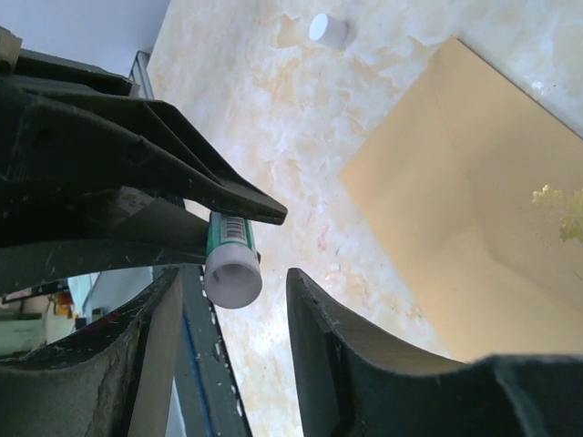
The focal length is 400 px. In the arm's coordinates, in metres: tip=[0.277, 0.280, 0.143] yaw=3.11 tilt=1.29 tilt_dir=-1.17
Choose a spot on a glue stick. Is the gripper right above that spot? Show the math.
Glue stick: pixel (232, 272)
Where the gripper would land: (426, 282)
Offset right in the picture ~ 0.015 m (as if seen from straight overhead; perspective puts the point's pixel left of the landing spot)
Offset up in the picture ~ 0.000 m
Picture right, in the arm's axes = (cos(yaw), sin(yaw)) = (cos(3.11), sin(3.11)) = (-1.000, 0.032)
Picture up, in the arm's axes = (-sin(yaw), cos(yaw)) = (-0.032, -1.000)
Move = offset right * picture right + offset up * picture up = 0.015 * (-1.000, 0.032) + 0.000 * (-0.032, -1.000) = (-0.015, 0.000) m
Goal = tip + move = (0.277, 0.280) + (-0.015, 0.000) = (0.262, 0.280) m
Distance to move = sqrt((-0.015)**2 + 0.000**2) = 0.015 m
Lined up (within 0.02 m)? 0.015 < 0.02, so yes
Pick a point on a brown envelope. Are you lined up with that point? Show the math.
Brown envelope: pixel (514, 263)
Where the gripper would land: (426, 282)
Offset right in the picture ~ 0.047 m
Offset up in the picture ~ 0.007 m
Picture right, in the arm's axes = (cos(yaw), sin(yaw)) = (cos(3.11), sin(3.11)) = (-1.000, 0.032)
Picture up, in the arm's axes = (-sin(yaw), cos(yaw)) = (-0.032, -1.000)
Move = offset right * picture right + offset up * picture up = 0.047 * (-1.000, 0.032) + 0.007 * (-0.032, -1.000) = (-0.047, -0.005) m
Goal = tip + move = (0.277, 0.280) + (-0.047, -0.005) = (0.230, 0.275) m
Distance to move = sqrt((-0.047)**2 + (-0.005)**2) = 0.047 m
Lined up (within 0.02 m)? 0.047 >= 0.02, so no
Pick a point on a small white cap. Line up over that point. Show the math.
Small white cap: pixel (326, 27)
Where the gripper would land: (426, 282)
Offset right in the picture ~ -0.045 m
Offset up in the picture ~ 0.182 m
Picture right, in the arm's axes = (cos(yaw), sin(yaw)) = (cos(3.11), sin(3.11)) = (-1.000, 0.032)
Picture up, in the arm's axes = (-sin(yaw), cos(yaw)) = (-0.032, -1.000)
Move = offset right * picture right + offset up * picture up = -0.045 * (-1.000, 0.032) + 0.182 * (-0.032, -1.000) = (0.039, -0.183) m
Goal = tip + move = (0.277, 0.280) + (0.039, -0.183) = (0.316, 0.097) m
Distance to move = sqrt(0.039**2 + (-0.183)**2) = 0.187 m
Lined up already (within 0.02 m)? 0.187 >= 0.02, so no
